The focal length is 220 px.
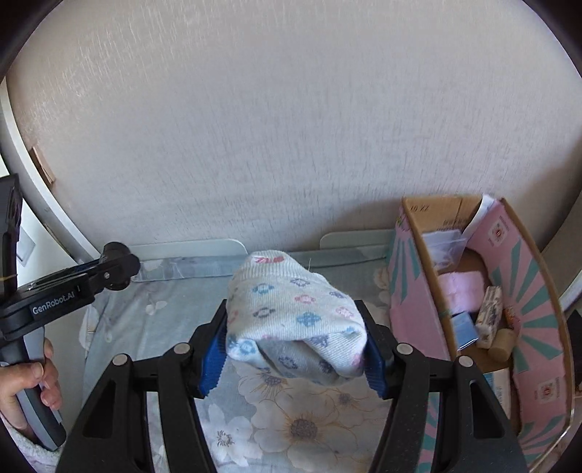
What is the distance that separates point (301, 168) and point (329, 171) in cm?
2.7

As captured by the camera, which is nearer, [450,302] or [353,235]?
[450,302]

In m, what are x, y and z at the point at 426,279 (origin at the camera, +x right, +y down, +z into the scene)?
(0.105, 0.026, 0.147)

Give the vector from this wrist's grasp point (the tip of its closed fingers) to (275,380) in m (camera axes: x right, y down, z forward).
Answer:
(-0.016, 0.099, 0.065)

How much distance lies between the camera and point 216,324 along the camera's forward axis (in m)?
0.090

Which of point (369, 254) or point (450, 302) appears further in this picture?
point (369, 254)

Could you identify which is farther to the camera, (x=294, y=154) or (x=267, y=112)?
(x=294, y=154)

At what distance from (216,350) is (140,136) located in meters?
0.215

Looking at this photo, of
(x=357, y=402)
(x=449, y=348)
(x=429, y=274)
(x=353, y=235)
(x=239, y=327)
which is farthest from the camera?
(x=353, y=235)

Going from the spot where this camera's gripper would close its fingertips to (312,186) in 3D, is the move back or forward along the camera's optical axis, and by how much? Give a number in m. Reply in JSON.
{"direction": "forward", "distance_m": 0.087}

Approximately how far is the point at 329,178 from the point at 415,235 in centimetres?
9.8

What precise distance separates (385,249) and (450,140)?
0.156 metres

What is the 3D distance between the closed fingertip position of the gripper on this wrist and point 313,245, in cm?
16.2

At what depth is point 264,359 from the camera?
0.269 ft

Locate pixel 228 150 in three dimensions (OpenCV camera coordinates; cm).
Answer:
(-5.7, -8.9, 18.7)

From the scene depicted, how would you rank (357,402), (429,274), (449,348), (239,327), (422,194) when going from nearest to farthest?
(239,327) → (449,348) → (429,274) → (357,402) → (422,194)

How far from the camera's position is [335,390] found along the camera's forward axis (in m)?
0.180

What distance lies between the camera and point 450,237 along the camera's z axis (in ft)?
0.711

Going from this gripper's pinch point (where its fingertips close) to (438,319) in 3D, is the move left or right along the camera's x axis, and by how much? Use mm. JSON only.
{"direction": "right", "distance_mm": 104}

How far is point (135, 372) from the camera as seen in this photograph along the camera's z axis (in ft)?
0.194

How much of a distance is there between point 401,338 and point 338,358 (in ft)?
0.508

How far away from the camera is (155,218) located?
0.260 m

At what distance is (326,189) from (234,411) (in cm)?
24.8

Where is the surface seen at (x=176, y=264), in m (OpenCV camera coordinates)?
(-0.170, 0.028, 0.302)

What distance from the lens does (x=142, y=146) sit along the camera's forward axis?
178 millimetres

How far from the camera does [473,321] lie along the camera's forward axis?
0.548 feet

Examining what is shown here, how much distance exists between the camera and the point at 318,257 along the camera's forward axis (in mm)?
276
